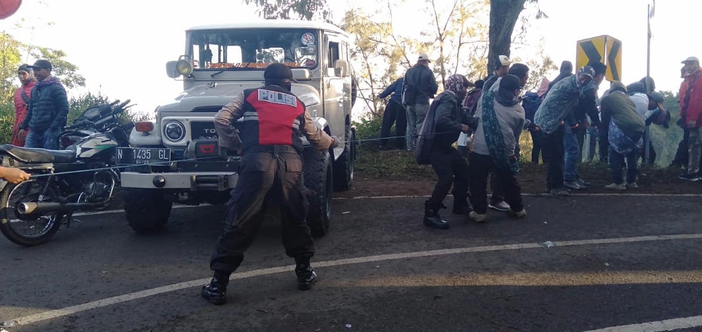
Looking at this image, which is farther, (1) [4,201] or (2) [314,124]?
(1) [4,201]

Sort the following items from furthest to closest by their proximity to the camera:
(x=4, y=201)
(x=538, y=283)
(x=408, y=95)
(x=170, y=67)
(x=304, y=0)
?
(x=304, y=0)
(x=408, y=95)
(x=170, y=67)
(x=4, y=201)
(x=538, y=283)

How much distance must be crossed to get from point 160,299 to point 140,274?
30.9 inches

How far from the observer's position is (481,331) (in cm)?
432

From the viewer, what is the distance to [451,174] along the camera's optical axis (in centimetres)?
728

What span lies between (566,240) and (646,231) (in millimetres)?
952

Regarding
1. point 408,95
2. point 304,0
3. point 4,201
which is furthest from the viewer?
point 304,0

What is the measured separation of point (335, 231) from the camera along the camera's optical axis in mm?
7256

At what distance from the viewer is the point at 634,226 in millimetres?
7195

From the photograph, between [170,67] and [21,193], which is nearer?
[21,193]

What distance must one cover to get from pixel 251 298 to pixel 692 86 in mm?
8189

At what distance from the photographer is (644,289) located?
16.6 ft

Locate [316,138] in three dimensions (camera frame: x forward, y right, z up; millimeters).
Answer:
(5282, -264, 213)

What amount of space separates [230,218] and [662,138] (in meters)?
44.2

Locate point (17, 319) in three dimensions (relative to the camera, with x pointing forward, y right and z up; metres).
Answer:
(4.70, -2.27, -1.04)

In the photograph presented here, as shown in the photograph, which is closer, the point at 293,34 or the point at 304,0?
the point at 293,34

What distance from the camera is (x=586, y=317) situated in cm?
453

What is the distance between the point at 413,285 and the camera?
208 inches

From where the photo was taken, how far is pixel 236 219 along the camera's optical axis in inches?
193

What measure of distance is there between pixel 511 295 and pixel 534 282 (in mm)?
407

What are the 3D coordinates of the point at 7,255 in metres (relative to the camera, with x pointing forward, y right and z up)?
(6.49, -3.23, -0.84)

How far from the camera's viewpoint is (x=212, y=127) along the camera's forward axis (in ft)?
22.0

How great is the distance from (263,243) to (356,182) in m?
4.22
